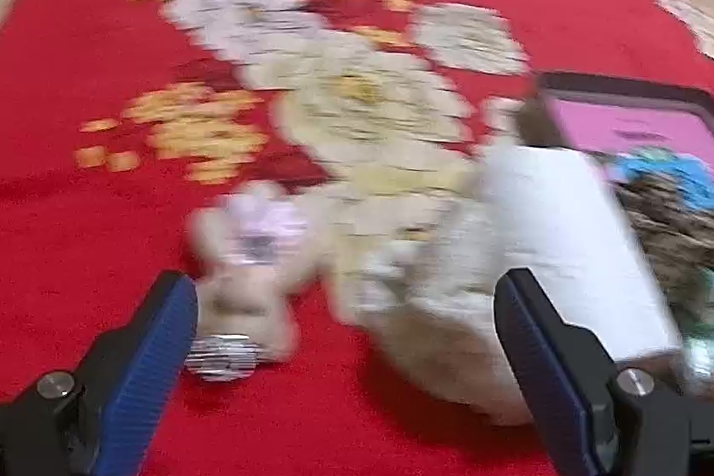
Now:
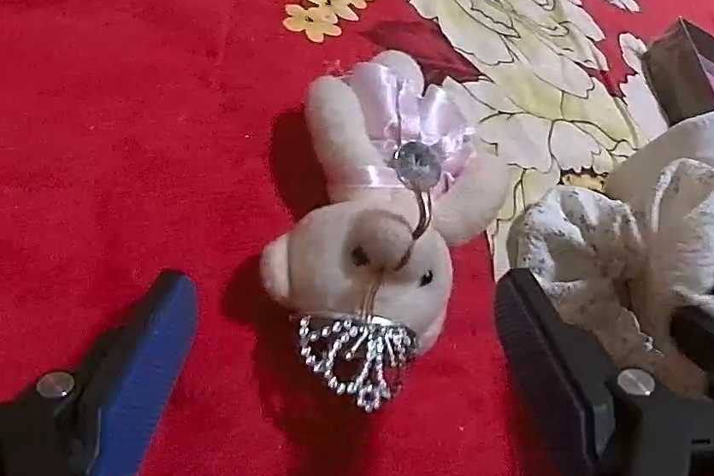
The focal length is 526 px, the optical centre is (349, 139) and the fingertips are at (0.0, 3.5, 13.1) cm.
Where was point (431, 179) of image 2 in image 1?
[267, 256]
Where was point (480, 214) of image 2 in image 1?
[301, 271]
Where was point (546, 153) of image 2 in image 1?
[389, 220]
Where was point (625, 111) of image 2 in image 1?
[477, 168]
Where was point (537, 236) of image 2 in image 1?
[369, 281]
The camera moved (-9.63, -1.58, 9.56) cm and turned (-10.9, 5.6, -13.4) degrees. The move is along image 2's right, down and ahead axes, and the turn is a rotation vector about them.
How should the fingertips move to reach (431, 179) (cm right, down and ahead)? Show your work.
Same point in image 1: (267, 256)
Lens distortion: small
Without the rotation = (267, 256) rotated by (10.9, -5.6, 13.4) degrees = (202, 128)
Shift in x = 202 - 431 = -229 px
Pixels from centre = 202 - 349 = -147 px
Depth = (focal length × move right - pixels from centre × move ahead) / shift = (526 × (-9.63) - (-147) × 9.56) / (-229) = (-5065.38 - (-1405.32)) / (-229) = -3660.06 / (-229) = 16.0 cm
Right of the camera = (x - centre x) × depth / focal length = (431 - 349) × 16.0 / 526 = 2.5 cm
Down from the camera = (y - centre y) × depth / focal length = (179 - 139) × 16.0 / 526 = 1.2 cm
From the fingertips = (right, down, depth) - fingertips = (2.5, 1.2, 16.0) - (0.0, 3.5, 13.1) = (2.5, -2.3, 2.9) cm
Between the fingers? no
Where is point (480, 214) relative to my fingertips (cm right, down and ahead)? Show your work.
Same point in image 1: (301, 271)
Lens distortion: small
Without the rotation = (301, 271) rotated by (10.9, -5.6, 13.4) degrees = (233, 150)
Shift in x = 233 - 480 = -247 px
Pixels from centre = 233 - 349 = -116 px
Depth = (focal length × move right - pixels from centre × move ahead) / shift = (526 × (-9.63) - (-116) × 9.56) / (-247) = (-5065.38 - (-1108.96)) / (-247) = -3956.42 / (-247) = 16.0 cm
Right of the camera = (x - centre x) × depth / focal length = (480 - 349) × 16.0 / 526 = 4.0 cm
Down from the camera = (y - centre y) × depth / focal length = (214 - 139) × 16.0 / 526 = 2.3 cm
From the fingertips = (right, down, depth) - fingertips = (4.0, 2.3, 16.0) - (0.0, 3.5, 13.1) = (4.0, -1.2, 2.9) cm
Between the fingers? no
